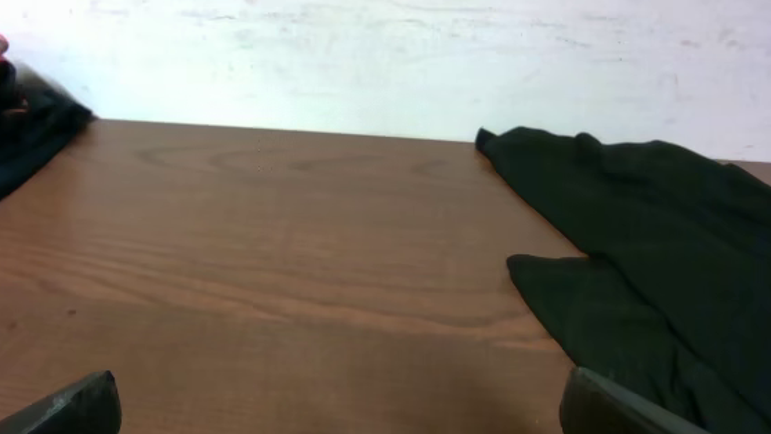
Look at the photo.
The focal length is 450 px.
Give the distance from the end effector fingertips to the cloth @ (659, 311). Roughly is fine. -> 32 centimetres
